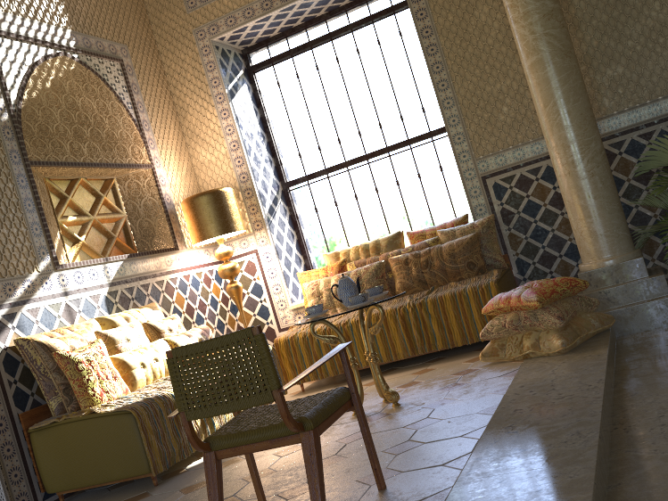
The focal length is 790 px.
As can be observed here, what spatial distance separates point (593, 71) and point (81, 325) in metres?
6.54

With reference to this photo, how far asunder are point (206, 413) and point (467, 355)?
16.8 feet

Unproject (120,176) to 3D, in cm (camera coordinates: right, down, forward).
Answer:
(-275, -95, 1011)

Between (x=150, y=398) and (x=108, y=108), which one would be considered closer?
(x=150, y=398)

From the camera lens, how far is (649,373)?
6519 mm

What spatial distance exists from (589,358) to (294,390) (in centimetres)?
435

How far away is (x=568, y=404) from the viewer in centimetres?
557

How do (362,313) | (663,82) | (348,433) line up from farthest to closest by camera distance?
1. (663,82)
2. (362,313)
3. (348,433)

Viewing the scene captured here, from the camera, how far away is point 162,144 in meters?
10.9

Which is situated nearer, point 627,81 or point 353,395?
point 353,395

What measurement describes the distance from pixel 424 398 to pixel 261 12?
6223mm

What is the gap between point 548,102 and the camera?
887cm

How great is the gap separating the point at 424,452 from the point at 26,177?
5.19m

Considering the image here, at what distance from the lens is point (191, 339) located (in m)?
8.75

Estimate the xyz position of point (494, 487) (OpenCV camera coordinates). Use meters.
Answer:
(0.86, 1.28, 4.28)

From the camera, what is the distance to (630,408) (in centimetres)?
569

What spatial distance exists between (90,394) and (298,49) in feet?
21.8

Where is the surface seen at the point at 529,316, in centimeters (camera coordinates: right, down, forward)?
(187, 63, 765)

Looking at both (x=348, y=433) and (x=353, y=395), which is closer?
(x=353, y=395)

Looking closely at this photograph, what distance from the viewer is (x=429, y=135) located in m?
11.2

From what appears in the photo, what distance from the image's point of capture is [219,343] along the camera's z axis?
4.24m

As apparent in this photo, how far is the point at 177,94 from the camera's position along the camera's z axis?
1147 centimetres

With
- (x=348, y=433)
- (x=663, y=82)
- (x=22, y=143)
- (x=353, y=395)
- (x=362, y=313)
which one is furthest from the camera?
(x=663, y=82)
